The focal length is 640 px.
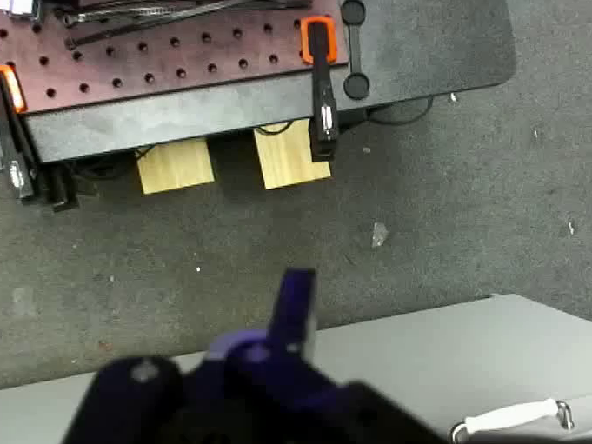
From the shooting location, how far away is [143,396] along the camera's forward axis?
4.09 inches

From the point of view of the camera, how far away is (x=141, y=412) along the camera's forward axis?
0.327ft

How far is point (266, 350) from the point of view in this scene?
4.66 inches

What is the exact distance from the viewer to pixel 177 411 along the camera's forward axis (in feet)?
0.357

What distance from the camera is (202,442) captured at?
0.113 meters

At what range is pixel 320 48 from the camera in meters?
0.609
